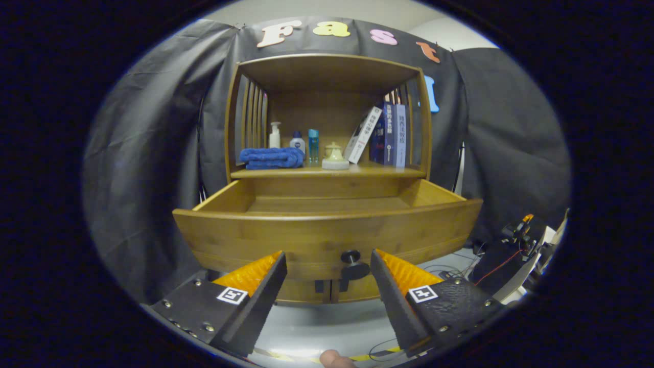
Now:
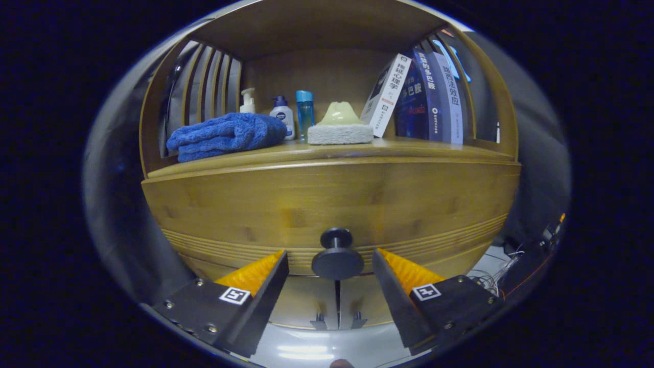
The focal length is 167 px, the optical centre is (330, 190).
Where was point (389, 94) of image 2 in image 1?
[363, 138]
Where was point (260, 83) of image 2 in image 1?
[281, 115]
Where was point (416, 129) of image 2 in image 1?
[378, 157]
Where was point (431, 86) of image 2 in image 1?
[389, 131]
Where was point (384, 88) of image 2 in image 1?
[361, 133]
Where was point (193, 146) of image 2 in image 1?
[261, 162]
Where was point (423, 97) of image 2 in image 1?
[383, 138]
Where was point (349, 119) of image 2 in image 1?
[340, 159]
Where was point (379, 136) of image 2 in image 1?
[355, 162]
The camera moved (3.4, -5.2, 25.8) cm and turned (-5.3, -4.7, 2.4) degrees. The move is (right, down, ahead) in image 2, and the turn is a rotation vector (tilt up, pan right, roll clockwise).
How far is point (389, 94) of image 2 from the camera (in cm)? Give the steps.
Same point in image 1: (363, 138)
Lens distortion: too large to triangulate
Depth by eye ~ 25.4 cm
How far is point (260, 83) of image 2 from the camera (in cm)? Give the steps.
Same point in image 1: (281, 115)
Lens distortion: too large to triangulate
Depth by eye ~ 37.7 cm
